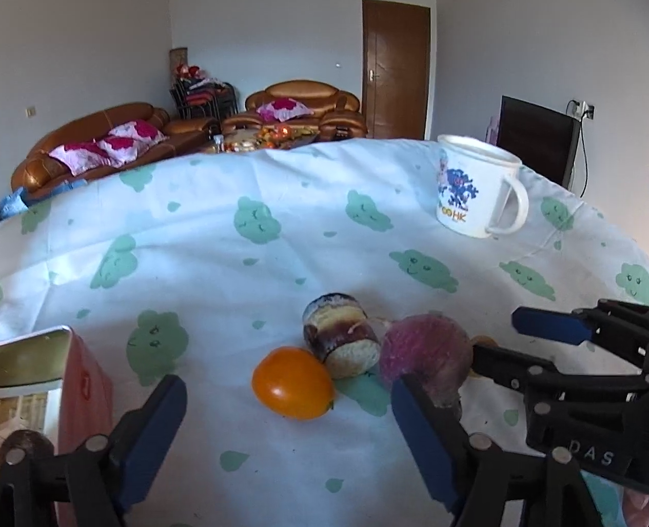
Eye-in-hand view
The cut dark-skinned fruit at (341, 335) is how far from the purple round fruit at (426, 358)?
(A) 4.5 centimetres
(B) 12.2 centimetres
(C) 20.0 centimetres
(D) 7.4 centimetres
A
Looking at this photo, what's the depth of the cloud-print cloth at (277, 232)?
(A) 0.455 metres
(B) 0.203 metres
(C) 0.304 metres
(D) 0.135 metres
C
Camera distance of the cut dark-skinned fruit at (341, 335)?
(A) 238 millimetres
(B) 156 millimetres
B
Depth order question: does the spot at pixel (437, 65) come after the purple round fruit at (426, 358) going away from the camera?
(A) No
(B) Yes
B
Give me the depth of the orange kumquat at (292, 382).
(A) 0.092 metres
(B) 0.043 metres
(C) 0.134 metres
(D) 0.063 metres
C
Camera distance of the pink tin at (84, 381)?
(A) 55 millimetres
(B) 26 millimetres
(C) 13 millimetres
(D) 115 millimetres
D
